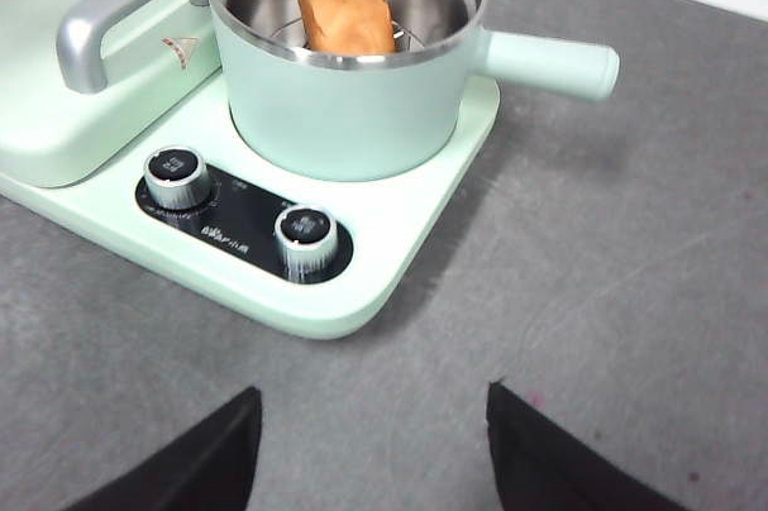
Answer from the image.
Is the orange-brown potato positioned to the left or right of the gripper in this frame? left
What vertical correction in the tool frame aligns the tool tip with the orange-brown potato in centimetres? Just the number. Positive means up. 9.1
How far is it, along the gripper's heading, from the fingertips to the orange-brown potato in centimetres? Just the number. 24.7
